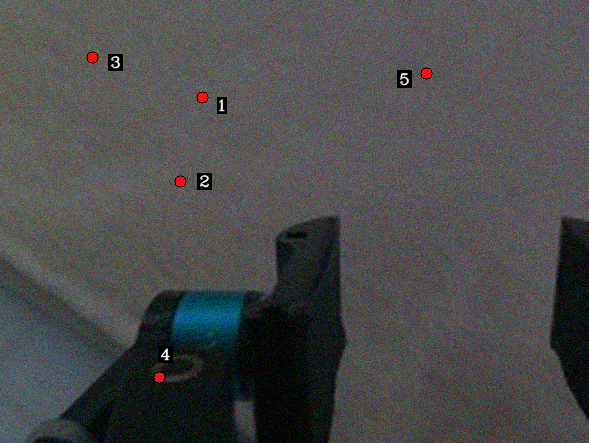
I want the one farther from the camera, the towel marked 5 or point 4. the towel marked 5
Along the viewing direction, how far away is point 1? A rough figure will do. 18 centimetres
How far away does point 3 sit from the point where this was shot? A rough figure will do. 19 centimetres
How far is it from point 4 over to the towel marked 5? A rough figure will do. 14 centimetres
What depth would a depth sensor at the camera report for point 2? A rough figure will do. 16 centimetres
